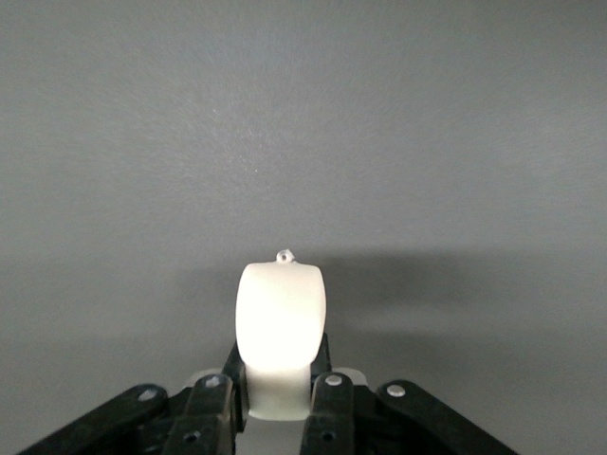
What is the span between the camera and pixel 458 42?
0.202 meters

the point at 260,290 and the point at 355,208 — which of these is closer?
the point at 260,290

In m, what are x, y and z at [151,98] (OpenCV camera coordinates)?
(-0.087, -0.075, 0.204)

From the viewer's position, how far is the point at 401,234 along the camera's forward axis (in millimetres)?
210

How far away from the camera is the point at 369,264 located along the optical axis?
0.693 ft

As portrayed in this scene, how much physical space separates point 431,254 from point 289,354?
11.6 cm

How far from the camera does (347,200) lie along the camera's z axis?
208 mm

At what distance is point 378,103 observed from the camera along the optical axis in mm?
205

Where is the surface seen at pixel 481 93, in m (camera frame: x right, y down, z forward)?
(0.098, -0.077, 0.204)

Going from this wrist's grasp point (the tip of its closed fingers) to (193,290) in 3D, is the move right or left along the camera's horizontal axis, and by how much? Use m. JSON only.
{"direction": "left", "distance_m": 0.055}

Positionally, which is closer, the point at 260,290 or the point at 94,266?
the point at 260,290

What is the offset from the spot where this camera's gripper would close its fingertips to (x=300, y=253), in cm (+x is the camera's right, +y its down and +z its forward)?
(0.7, -5.0, 4.6)

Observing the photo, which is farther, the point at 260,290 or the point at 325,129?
the point at 325,129

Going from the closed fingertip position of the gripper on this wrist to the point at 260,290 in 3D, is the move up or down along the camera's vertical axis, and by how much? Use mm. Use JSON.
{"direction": "up", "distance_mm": 40}

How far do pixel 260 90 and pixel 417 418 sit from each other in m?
0.176

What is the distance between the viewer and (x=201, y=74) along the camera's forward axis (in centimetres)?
20.3

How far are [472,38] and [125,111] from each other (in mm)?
198

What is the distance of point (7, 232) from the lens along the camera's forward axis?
21.0 centimetres

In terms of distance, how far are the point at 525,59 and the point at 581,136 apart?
0.178ft

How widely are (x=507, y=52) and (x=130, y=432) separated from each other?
245 millimetres

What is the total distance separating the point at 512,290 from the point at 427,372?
0.069 m

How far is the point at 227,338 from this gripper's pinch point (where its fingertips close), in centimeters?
6.2

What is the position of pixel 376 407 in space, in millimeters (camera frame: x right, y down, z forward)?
(21, 54, 112)

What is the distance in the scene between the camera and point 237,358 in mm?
137

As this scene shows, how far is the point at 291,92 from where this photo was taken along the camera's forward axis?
0.669 feet
